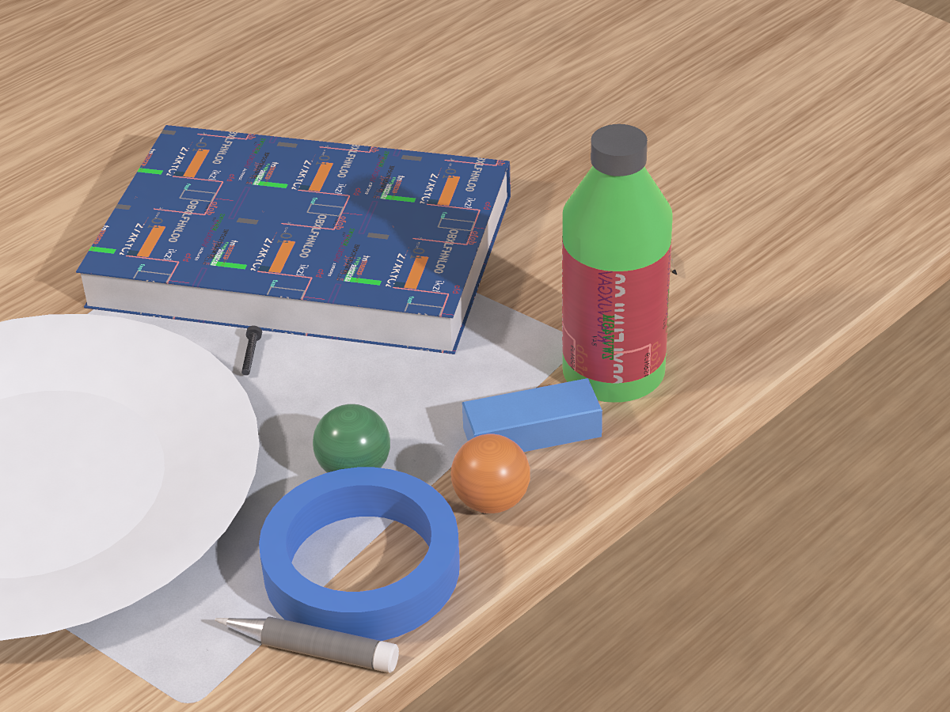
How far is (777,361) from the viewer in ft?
3.62

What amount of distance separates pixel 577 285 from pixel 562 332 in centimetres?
5.5

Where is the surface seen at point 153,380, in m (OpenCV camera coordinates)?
(-0.188, 0.015, 1.092)

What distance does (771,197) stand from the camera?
4.023ft

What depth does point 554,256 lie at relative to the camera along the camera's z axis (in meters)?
1.19

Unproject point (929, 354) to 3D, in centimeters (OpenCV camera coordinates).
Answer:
(60.6, -0.2, 249.3)

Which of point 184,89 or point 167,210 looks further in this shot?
point 184,89

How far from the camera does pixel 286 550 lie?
978 millimetres

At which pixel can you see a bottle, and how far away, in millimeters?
(616,270), 1018 millimeters

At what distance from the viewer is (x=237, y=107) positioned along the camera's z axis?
1.33 metres

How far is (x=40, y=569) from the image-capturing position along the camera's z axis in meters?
0.99

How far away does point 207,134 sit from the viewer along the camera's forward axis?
1250 millimetres

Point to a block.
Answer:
(537, 415)

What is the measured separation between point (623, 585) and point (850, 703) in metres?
0.30

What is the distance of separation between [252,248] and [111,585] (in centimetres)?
26.6

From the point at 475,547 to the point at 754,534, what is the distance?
130.8 centimetres

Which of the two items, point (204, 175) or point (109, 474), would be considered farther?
point (204, 175)

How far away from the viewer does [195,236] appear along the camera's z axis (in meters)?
1.17

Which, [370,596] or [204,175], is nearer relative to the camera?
[370,596]
